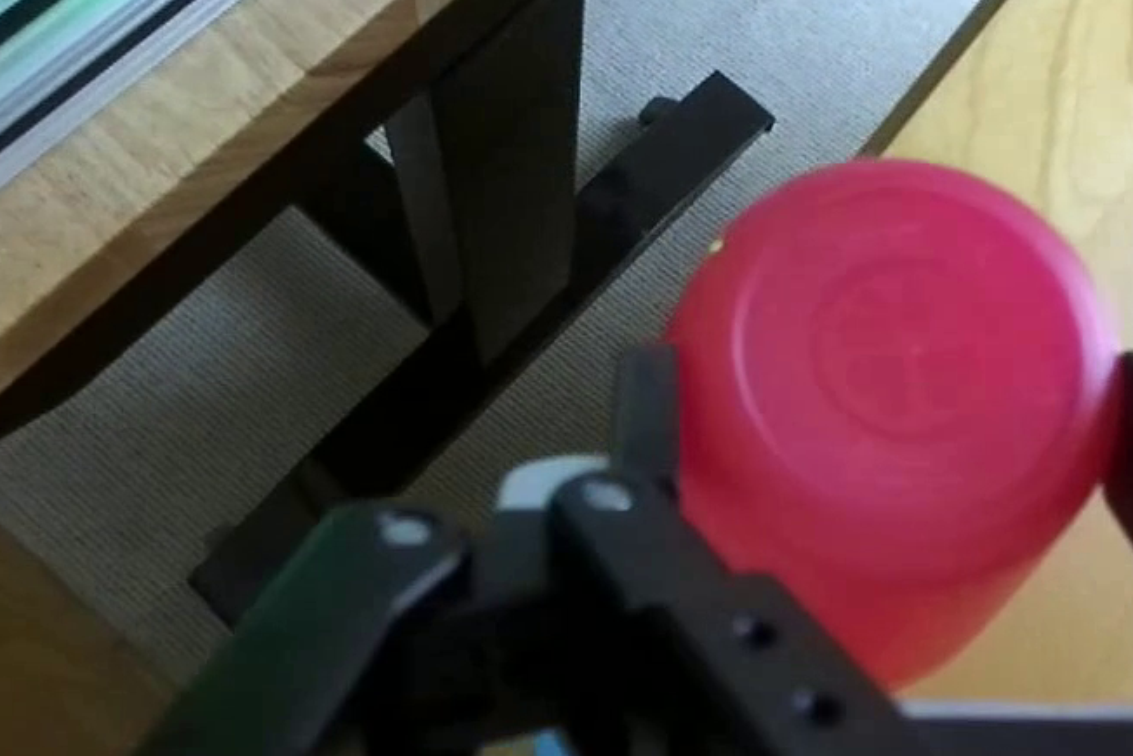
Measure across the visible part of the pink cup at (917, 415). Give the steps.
Real span ~ 5.5 cm
Opposite edges: (713, 252), (1062, 531)
Span in the image = sqrt((1062 - 713)**2 + (531 - 252)**2) = 447 px
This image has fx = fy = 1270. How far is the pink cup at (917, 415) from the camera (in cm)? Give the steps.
Depth = focal length * real span / span in the image = 1270 * 5.5 / 447 = 15.6 cm
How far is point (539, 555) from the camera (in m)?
0.12
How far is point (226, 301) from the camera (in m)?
1.17
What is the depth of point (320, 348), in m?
1.16
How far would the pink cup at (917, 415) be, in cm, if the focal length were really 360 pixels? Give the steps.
Depth = focal length * real span / span in the image = 360 * 5.5 / 447 = 4.4 cm
